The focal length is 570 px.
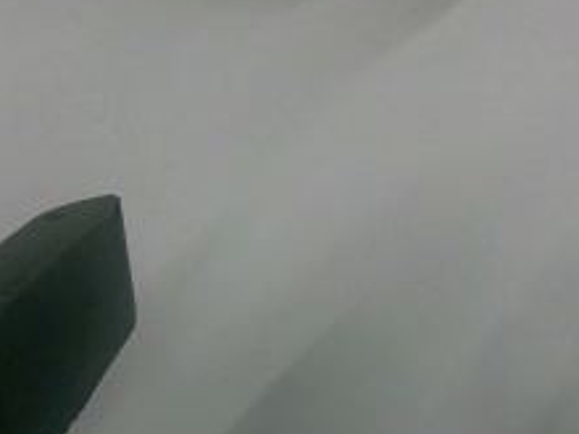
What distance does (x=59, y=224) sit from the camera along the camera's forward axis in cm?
8.7

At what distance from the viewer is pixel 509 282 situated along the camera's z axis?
5.02 inches

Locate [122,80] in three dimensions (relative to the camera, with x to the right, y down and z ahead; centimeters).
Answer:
(-5.3, -4.4, 19.0)

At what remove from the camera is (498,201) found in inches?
5.57

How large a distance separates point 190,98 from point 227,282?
0.223 feet

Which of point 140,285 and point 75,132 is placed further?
point 75,132

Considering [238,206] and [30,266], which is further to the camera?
[238,206]

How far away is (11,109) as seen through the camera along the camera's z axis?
0.189 meters

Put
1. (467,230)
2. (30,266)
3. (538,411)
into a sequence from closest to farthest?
(30,266)
(538,411)
(467,230)

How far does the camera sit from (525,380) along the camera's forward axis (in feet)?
0.375

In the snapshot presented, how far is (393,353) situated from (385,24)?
0.115 meters

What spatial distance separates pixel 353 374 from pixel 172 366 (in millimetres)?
40

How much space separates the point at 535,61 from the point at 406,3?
1.94 inches

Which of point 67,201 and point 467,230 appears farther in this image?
point 67,201

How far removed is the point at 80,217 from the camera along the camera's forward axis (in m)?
0.090

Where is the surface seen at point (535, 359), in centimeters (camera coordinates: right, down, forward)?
(5.3, 3.0, 11.6)

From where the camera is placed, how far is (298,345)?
127mm

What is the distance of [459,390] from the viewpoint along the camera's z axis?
0.377 feet

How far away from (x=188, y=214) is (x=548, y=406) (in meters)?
0.098

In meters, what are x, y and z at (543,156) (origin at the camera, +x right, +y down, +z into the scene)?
(0.068, -0.016, 0.148)

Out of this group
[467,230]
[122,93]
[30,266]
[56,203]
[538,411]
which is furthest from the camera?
[122,93]

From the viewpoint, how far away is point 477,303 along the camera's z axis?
0.413 ft
